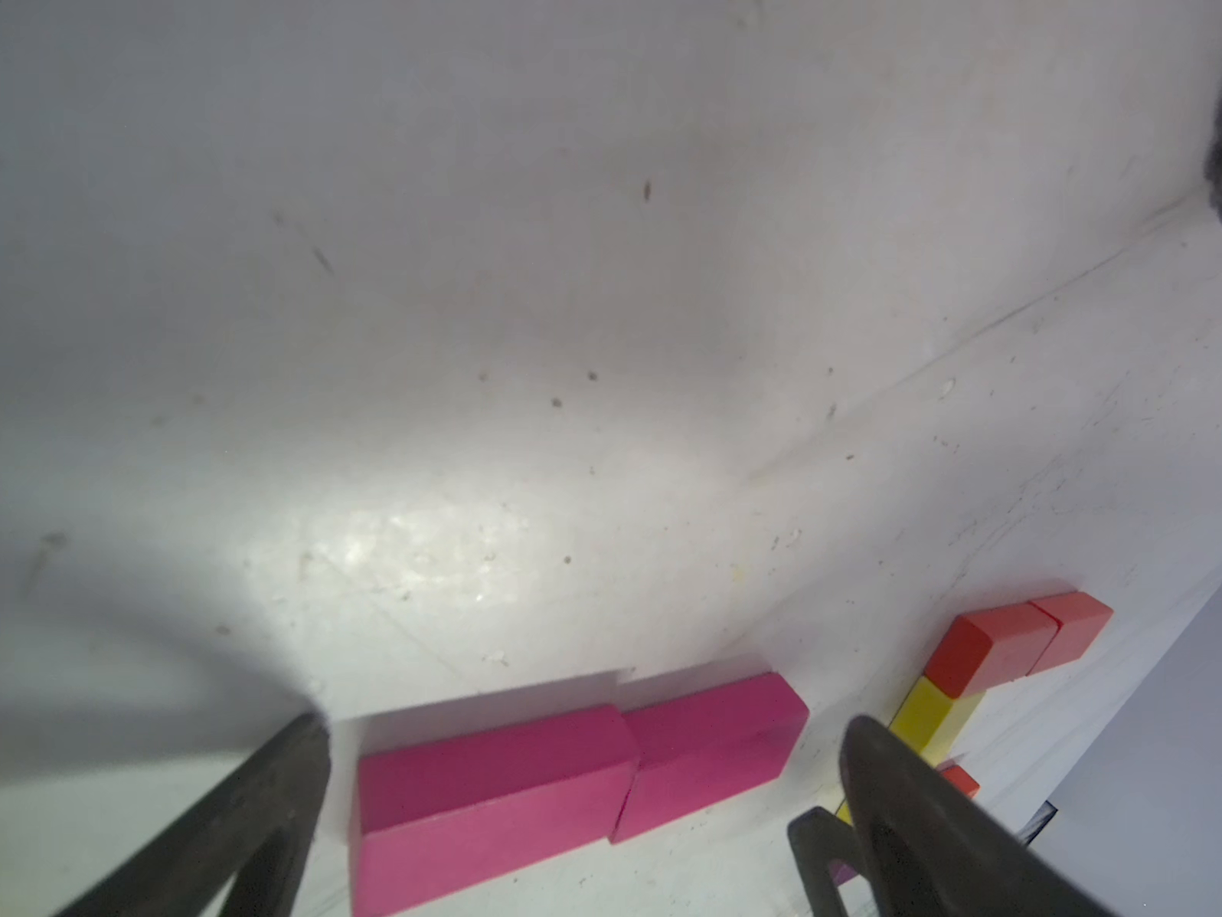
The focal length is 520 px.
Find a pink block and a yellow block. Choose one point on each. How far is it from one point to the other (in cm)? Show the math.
Pink block: at (477, 806), depth ≈ 10.2 cm
Yellow block: at (932, 716), depth ≈ 21.5 cm
Offset across the image ≈ 17.0 cm
Depth offset = 21.5 - 10.2 = 11.3 cm
Total distance = √(offset across the image² + depth offset²) = √(17.0² + 11.3²) = 20.4 cm
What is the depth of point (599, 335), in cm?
8.4
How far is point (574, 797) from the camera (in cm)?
11.5
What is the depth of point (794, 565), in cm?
13.8
